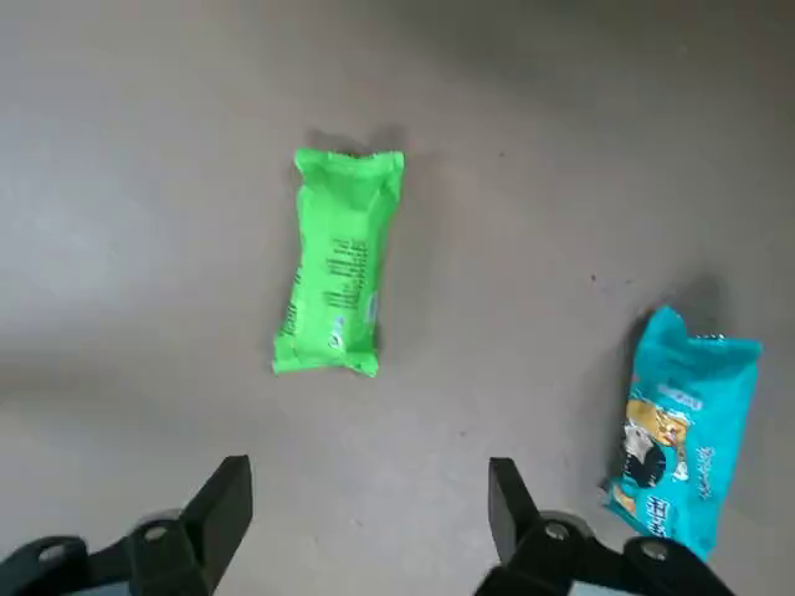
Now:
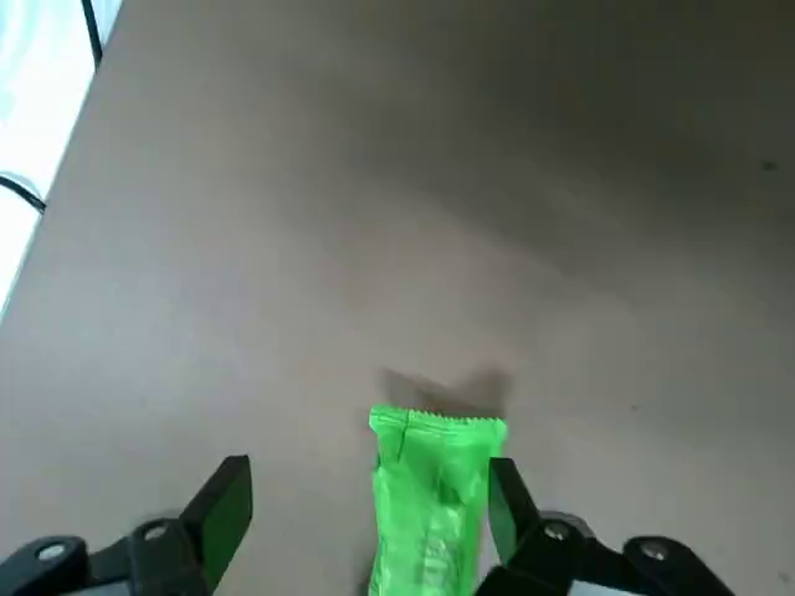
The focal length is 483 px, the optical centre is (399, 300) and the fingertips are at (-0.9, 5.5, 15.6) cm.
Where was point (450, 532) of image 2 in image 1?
[357, 231]
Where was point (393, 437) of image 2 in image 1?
[314, 171]
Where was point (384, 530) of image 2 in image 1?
[304, 231]
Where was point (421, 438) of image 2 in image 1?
[336, 170]
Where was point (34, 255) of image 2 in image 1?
out of view
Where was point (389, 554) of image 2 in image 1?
[308, 247]
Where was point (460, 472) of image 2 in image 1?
[366, 191]
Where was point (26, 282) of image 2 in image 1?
out of view
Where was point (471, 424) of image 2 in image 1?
[376, 158]
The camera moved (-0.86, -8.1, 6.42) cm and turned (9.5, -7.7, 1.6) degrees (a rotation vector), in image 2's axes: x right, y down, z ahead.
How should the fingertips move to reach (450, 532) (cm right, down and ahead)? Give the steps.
Same point in image 1: (357, 231)
Lens distortion: small
Without the rotation = (357, 231) rotated by (-9.5, 7.7, -1.6) degrees = (421, 312)
Parallax in y = 312 − 532 = -220 px
Pixels from centre = 312 − 300 = 12 px
Depth = (focal length × move down − pixels from centre × move ahead) ÷ parallax = (483 × (-8.1) − 12 × 6.42) ÷ (-220) = (-3912.3 − 77.04) ÷ (-220) = -3989.34 ÷ (-220) = 18.1 cm
Right of the camera = (x − centre x) × depth ÷ focal length = (450 − 399) × 18.1 ÷ 483 = 1.9 cm
Down from the camera = (y − centre y) × depth ÷ focal length = (532 − 300) × 18.1 ÷ 483 = 8.7 cm
From the fingertips = (right, down, depth) − fingertips = (1.9, 8.7, 18.1) − (-0.9, 5.5, 15.6) = (2.8, 3.2, 2.5) cm
Between the fingers? no
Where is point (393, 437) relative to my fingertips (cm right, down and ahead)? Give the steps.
Same point in image 1: (314, 171)
Lens distortion: small
Without the rotation = (314, 171) rotated by (-9.5, 7.7, -1.6) degrees = (379, 257)
Parallax in y = 257 − 437 = -180 px
Pixels from centre = 257 − 300 = -43 px
Depth = (focal length × move down − pixels from centre × move ahead) ÷ parallax = (483 × (-8.1) − (-43) × 6.42) ÷ (-180) = (-3912.3 − (-276.06)) ÷ (-180) = -3636.24 ÷ (-180) = 20.2 cm
Right of the camera = (x − centre x) × depth ÷ focal length = (393 − 399) × 20.2 ÷ 483 = -0.3 cm
Down from the camera = (y − centre y) × depth ÷ focal length = (437 − 300) × 20.2 ÷ 483 = 5.7 cm
From the fingertips = (right, down, depth) − fingertips = (-0.3, 5.7, 20.2) − (-0.9, 5.5, 15.6) = (0.6, 0.2, 4.6) cm
Between the fingers? no
